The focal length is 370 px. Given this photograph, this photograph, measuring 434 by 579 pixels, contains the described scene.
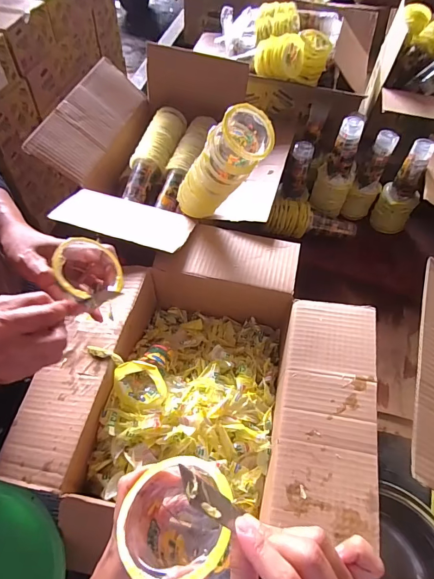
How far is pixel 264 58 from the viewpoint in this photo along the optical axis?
31.01 inches

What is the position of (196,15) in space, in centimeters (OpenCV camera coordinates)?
(-6.3, -84.2, 116.6)

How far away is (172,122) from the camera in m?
0.839

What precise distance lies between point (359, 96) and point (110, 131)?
22.23 inches

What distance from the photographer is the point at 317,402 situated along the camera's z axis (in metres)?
0.477

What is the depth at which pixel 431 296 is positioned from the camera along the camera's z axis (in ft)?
1.745

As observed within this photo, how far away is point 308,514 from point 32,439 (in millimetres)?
348

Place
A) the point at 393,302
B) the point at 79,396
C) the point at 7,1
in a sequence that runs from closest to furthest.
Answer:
1. the point at 79,396
2. the point at 393,302
3. the point at 7,1

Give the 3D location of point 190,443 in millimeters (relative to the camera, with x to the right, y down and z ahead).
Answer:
(-35, 201, 478)

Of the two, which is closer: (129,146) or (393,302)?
(393,302)

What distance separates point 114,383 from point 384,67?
3.142 ft

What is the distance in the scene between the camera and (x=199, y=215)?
2.114 ft

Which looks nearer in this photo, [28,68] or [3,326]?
[3,326]

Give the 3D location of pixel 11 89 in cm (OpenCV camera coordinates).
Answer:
(-65.4, -63.6, 120.4)

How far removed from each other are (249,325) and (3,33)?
1198mm

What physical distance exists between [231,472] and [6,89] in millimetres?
1302

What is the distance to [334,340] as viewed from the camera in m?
0.525

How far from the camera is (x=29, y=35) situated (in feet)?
4.096

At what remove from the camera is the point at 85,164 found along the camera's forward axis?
0.723 m

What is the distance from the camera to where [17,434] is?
1.582 feet

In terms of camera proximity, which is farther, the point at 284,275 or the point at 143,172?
the point at 143,172

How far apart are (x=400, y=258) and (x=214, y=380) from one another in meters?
0.504

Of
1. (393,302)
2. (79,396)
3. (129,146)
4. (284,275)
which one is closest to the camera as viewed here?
(79,396)
